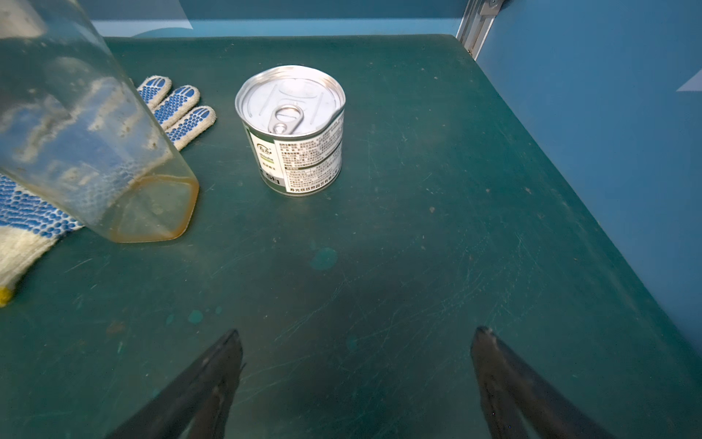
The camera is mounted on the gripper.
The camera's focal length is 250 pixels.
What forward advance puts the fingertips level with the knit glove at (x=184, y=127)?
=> 17.5 centimetres
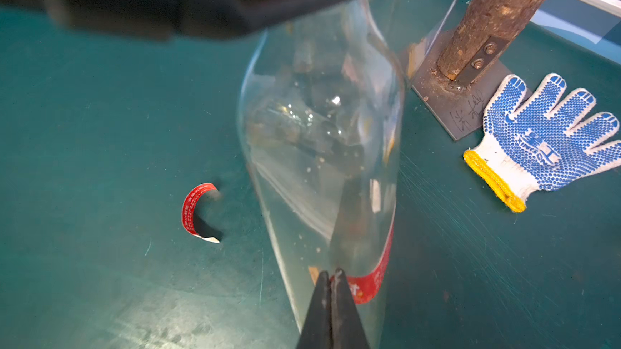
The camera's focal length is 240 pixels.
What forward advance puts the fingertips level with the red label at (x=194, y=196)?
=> 13.2 centimetres
